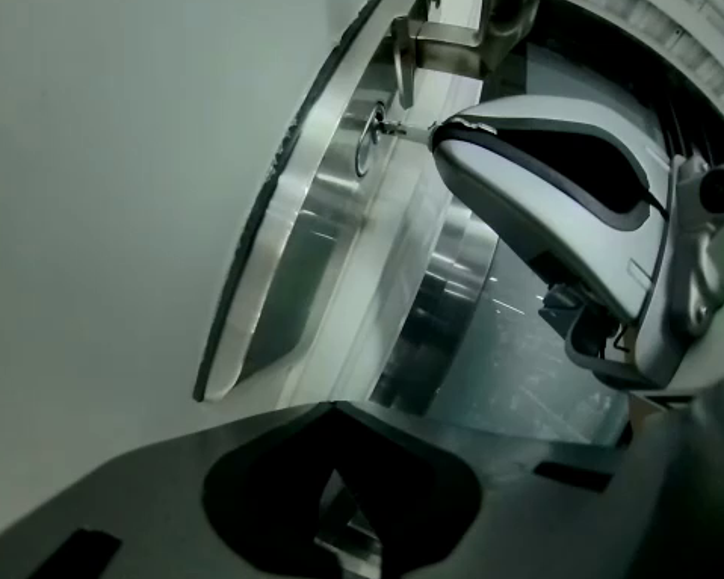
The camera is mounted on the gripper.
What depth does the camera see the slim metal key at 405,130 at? 0.108 m
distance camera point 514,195 0.074 m
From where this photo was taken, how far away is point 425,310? 0.533 m
